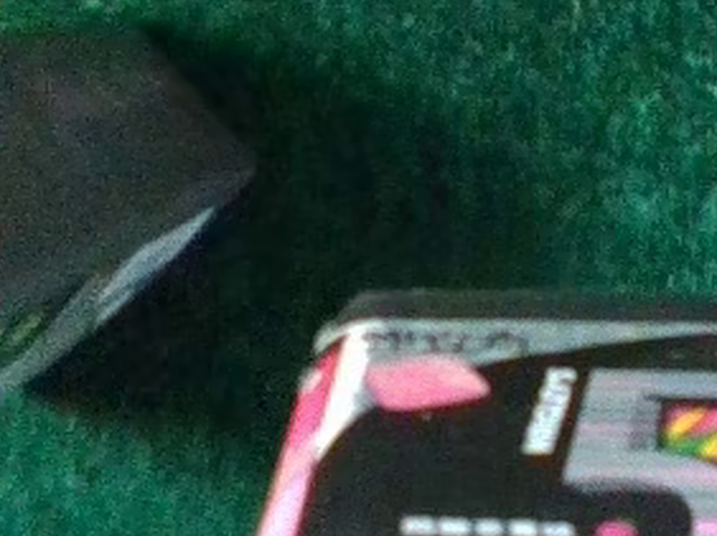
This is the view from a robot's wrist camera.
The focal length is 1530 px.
closer to camera (the spot at x=347, y=356 vs the spot at x=314, y=506): The spot at x=314, y=506
closer to camera (the spot at x=34, y=412 vs the spot at x=578, y=361): The spot at x=578, y=361
closer to camera (the spot at x=443, y=486 vs the spot at x=204, y=95): The spot at x=443, y=486
distance from camera to the spot at x=512, y=339: 123 millimeters
